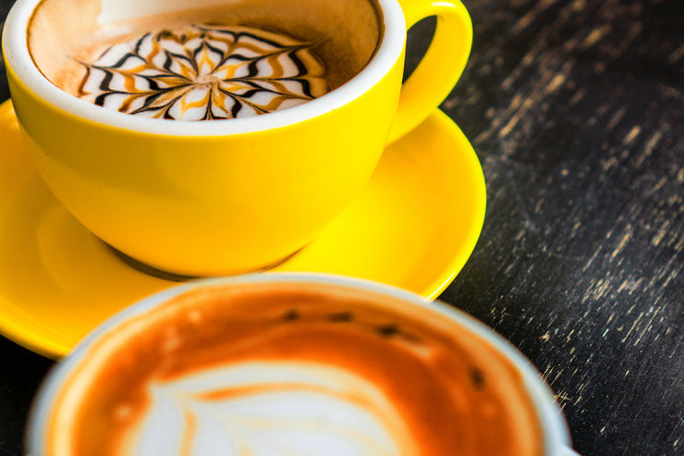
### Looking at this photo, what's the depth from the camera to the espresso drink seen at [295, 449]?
about 11.5 inches

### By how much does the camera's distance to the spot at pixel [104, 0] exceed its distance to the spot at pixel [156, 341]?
about 4.7 inches

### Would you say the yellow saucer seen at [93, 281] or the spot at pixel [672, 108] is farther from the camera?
the spot at pixel [672, 108]

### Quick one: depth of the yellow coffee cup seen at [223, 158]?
about 14.3 inches

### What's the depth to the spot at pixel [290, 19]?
about 17.1 inches

